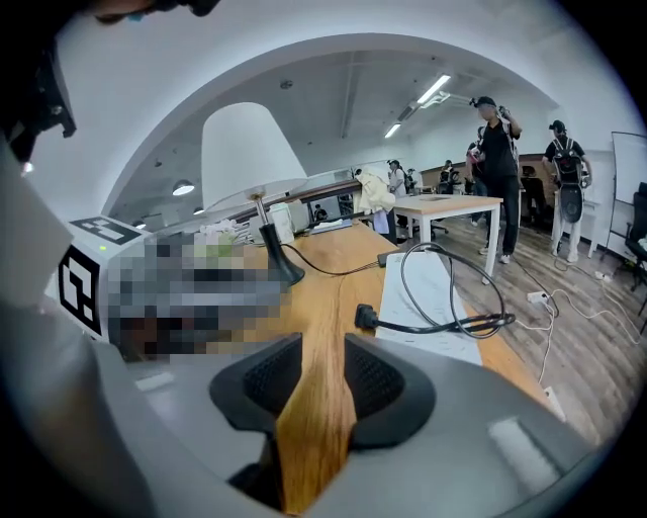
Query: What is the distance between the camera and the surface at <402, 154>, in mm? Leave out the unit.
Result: 4508
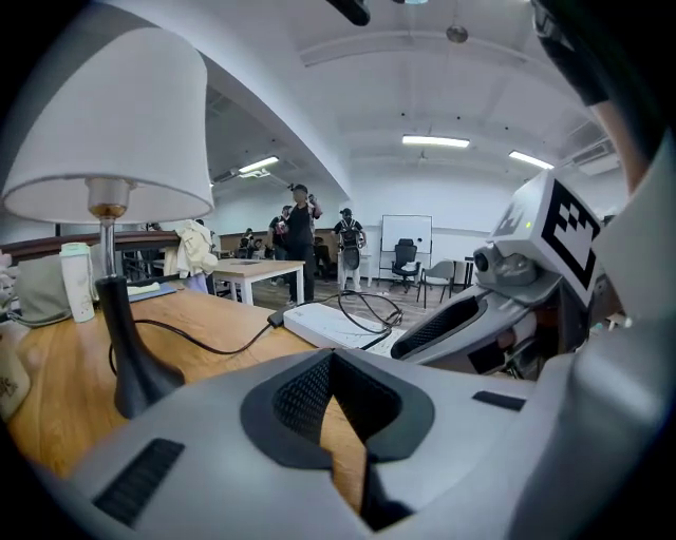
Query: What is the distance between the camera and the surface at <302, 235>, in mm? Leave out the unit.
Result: 1916
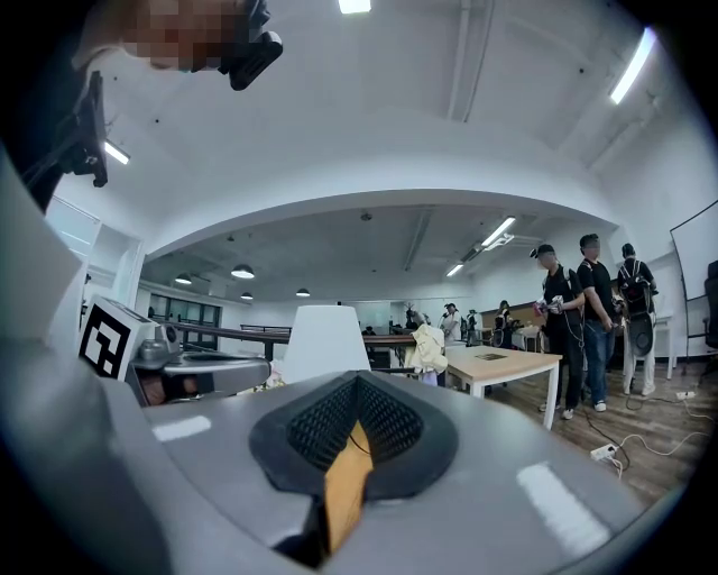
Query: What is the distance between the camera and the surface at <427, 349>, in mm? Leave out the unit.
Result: 932
